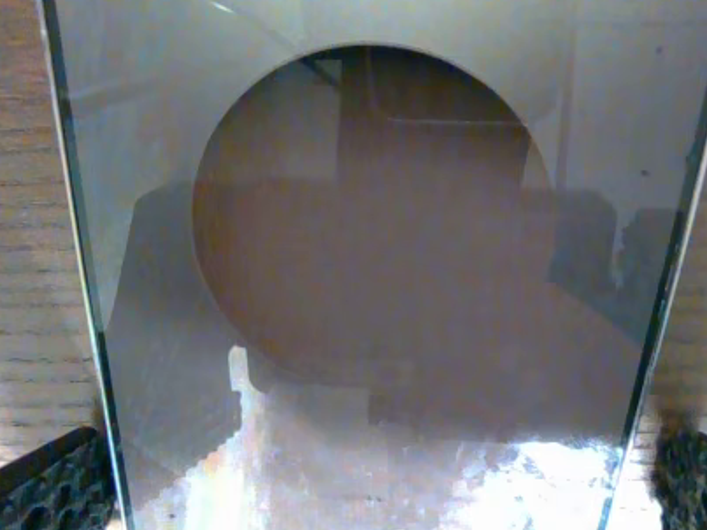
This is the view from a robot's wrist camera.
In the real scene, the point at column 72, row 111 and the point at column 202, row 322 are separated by 3 cm, point to point.
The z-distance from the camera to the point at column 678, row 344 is 8 cm.
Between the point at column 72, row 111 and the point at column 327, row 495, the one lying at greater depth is the point at column 327, row 495.
